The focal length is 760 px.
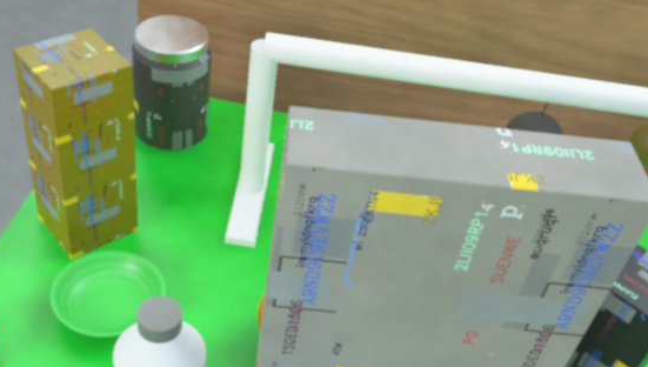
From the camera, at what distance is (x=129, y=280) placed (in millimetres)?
692

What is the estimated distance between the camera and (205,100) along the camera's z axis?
0.831m

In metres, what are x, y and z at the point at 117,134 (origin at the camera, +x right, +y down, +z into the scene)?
(-0.181, -0.043, 0.657)

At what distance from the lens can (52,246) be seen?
0.718 meters

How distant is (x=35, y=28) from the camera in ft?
6.945

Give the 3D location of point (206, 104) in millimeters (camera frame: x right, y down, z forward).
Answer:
(-130, -88, 838)

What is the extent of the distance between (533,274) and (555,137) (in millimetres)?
79

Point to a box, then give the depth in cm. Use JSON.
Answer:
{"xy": [80, 138], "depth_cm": 63.2}

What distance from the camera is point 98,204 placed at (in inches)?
27.17

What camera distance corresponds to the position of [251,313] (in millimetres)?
691

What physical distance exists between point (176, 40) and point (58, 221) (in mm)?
224

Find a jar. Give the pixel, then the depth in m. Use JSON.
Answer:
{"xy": [171, 82], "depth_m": 0.785}

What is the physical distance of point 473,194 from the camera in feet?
1.304

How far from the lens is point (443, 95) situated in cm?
102.7
